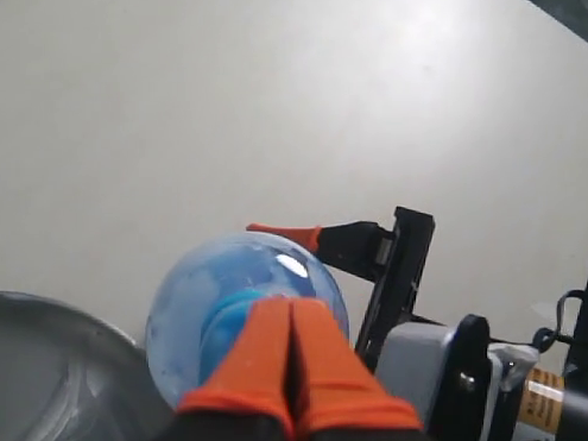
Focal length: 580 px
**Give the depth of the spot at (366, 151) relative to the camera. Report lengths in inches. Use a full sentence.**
From the look of it, the spot at (366, 151) is 21.1 inches from the camera.

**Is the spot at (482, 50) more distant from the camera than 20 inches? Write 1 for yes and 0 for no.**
1

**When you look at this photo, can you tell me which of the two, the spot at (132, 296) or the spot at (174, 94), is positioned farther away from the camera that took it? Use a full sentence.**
Of the two, the spot at (132, 296) and the spot at (174, 94), the farther is the spot at (174, 94).

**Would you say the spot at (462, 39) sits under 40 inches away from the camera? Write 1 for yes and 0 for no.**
1

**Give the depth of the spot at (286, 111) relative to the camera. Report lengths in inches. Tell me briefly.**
The camera depth at the spot at (286, 111) is 20.6 inches.

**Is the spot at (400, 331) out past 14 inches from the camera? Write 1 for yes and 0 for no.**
0

